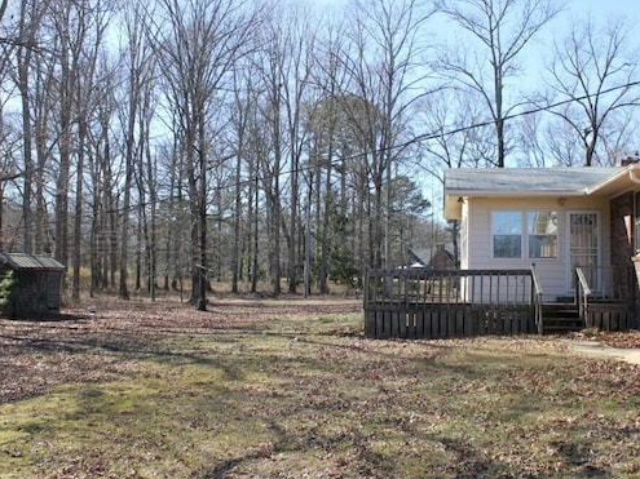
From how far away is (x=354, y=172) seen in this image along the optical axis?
140ft

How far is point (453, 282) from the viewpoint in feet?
49.1

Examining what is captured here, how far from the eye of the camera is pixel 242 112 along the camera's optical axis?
40803mm

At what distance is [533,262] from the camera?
15.9 metres

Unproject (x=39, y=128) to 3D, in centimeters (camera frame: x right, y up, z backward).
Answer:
(-1001, 397, -2400)

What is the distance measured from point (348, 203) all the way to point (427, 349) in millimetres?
34649

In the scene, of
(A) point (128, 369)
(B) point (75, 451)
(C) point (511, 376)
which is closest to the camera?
(B) point (75, 451)

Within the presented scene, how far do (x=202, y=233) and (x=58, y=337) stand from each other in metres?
10.7

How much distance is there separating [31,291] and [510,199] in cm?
1350

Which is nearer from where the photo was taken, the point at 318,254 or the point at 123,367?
the point at 123,367

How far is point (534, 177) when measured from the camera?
1679 cm

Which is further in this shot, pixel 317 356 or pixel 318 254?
pixel 318 254

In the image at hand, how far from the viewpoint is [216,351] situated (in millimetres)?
12150

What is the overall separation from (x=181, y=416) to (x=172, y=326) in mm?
11195

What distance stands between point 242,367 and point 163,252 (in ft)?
107

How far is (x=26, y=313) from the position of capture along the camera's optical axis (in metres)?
19.2

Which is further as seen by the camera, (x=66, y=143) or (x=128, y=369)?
(x=66, y=143)

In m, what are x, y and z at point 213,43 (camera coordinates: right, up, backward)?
(-4.02, 7.46, -25.52)

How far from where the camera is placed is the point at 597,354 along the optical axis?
10.5m

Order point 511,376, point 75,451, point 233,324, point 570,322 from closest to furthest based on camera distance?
point 75,451 → point 511,376 → point 570,322 → point 233,324

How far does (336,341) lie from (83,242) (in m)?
29.1

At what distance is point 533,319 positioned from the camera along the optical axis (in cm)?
1409

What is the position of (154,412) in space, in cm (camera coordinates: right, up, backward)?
(-178, -187, -724)
